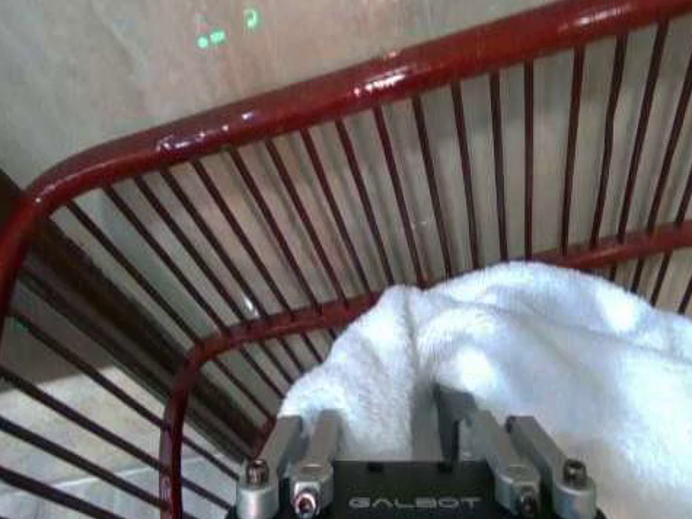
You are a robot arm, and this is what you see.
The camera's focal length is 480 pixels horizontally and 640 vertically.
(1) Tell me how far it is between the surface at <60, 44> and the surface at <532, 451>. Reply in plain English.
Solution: My estimate is 26.0 centimeters.
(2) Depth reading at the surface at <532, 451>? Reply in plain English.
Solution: 14.3 centimeters from the camera.
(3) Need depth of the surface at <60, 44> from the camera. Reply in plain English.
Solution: Roughly 24.7 centimeters from the viewpoint.
